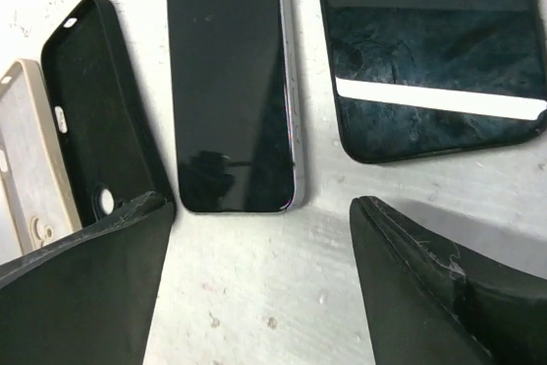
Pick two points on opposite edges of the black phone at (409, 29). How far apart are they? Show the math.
Real size ≈ 7.2 cm
Edge pixels: (327, 42), (538, 11)
Size in the image = √((538 − 327)² + (42 − 11)²) = 213 px
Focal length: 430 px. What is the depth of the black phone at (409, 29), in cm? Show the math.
Distance from the camera = focal length × real size / size in the image = 430 × 7.2 / 213 = 14.5 cm
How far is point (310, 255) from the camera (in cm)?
18.7
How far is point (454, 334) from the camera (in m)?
0.07
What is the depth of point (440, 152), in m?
0.15
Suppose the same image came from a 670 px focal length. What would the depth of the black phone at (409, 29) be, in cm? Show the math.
Distance from the camera = focal length × real size / size in the image = 670 × 7.2 / 213 = 22.6 cm
